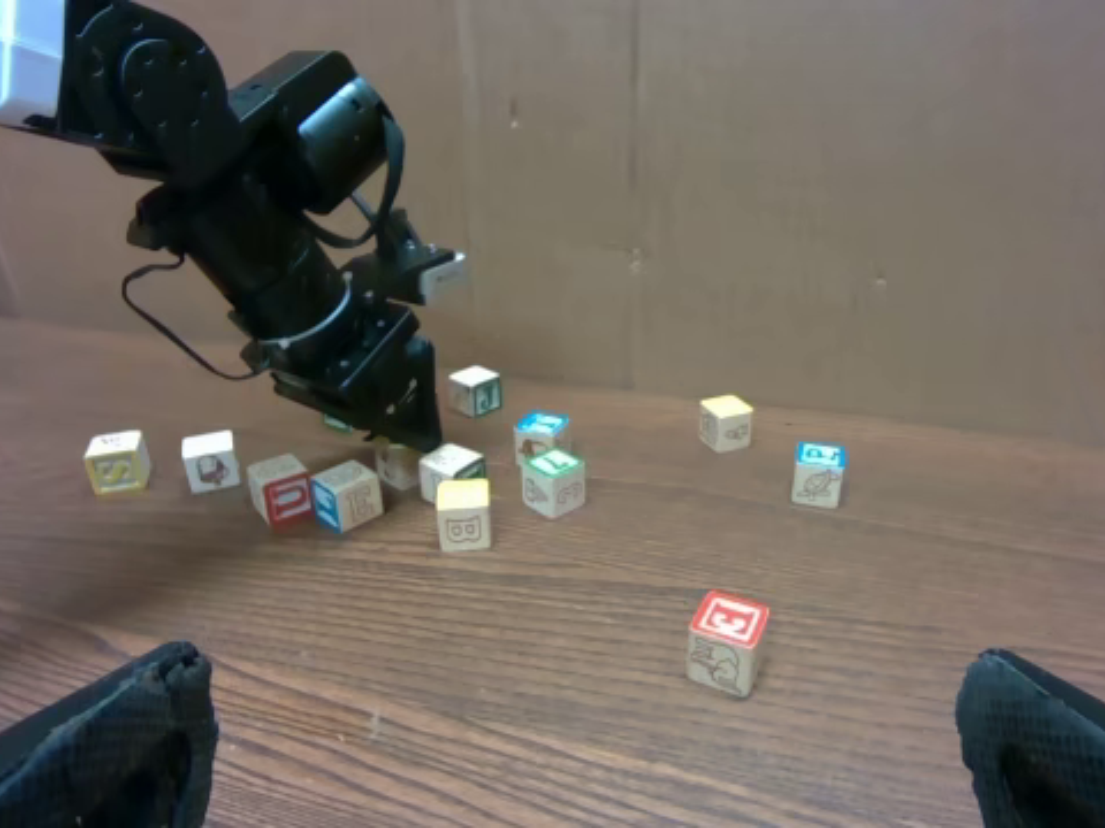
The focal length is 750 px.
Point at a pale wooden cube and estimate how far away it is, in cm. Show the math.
Pixel: (116, 458)
Edges: (112, 433), (122, 490)
Size in the image = √((122 − 112)² + (490 − 433)²) = 58 px
Actual size ≈ 3.8 cm
Depth = focal length × actual size ÷ size in the image = 750 × 3.8 ÷ 58 = 49.1 cm
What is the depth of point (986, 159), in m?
0.51
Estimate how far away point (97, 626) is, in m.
0.38
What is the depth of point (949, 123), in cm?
50.8
